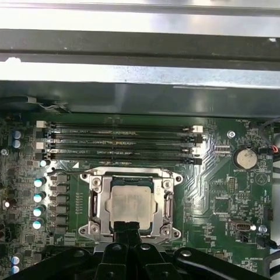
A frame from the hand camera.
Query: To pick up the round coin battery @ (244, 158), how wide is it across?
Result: 24 millimetres
